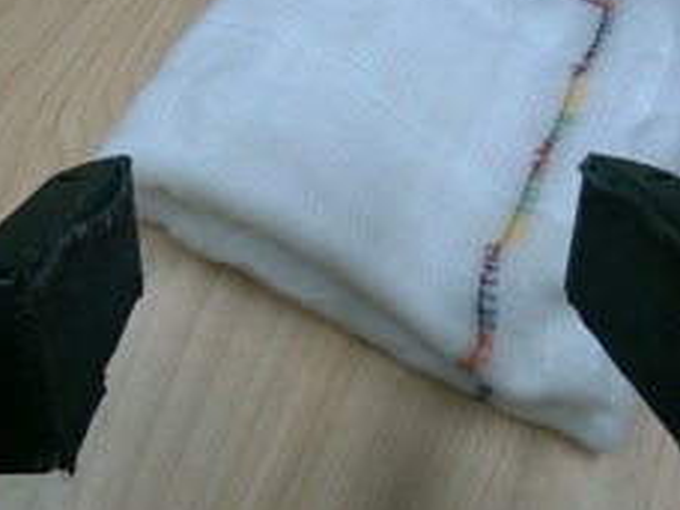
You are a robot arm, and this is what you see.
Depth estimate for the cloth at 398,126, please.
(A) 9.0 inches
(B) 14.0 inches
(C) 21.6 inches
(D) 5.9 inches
D
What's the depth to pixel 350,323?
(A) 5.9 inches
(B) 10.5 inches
A
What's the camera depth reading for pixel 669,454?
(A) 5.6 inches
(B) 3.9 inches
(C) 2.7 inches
A
